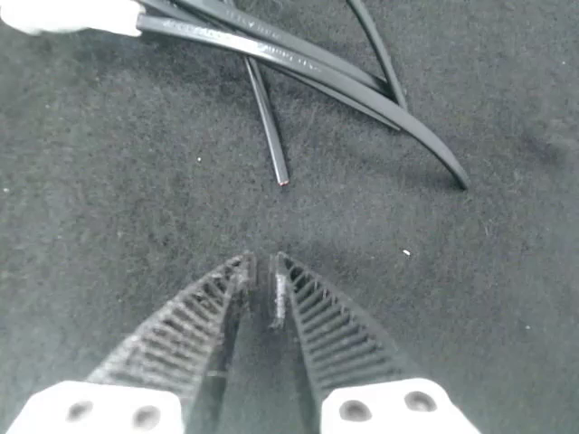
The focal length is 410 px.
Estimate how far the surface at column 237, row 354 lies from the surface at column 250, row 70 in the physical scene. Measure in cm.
9.3
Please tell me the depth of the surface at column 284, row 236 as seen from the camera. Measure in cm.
13.7
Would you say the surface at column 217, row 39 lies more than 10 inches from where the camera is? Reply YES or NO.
NO
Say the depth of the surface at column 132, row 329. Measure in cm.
12.8
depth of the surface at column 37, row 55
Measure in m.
0.130
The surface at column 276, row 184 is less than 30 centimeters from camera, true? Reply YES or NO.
YES
